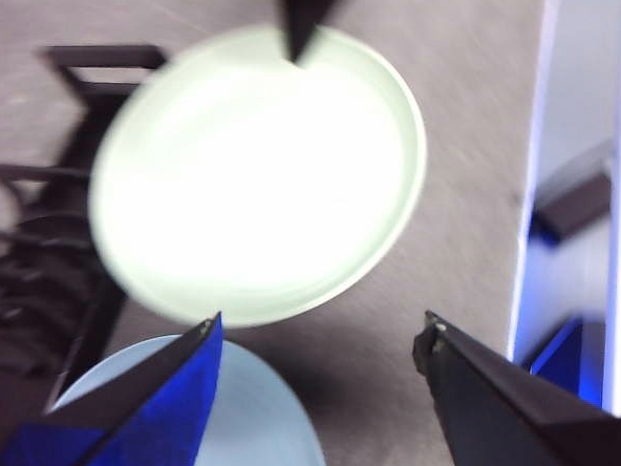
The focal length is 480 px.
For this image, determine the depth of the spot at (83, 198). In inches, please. 14.0 in
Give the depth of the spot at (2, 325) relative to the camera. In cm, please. 34.9 cm
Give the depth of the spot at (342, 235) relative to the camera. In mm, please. 279 mm
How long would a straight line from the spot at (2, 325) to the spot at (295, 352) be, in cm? 21.5 cm
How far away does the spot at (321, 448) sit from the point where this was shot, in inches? 11.1 in
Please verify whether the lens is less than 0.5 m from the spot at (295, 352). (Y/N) Y
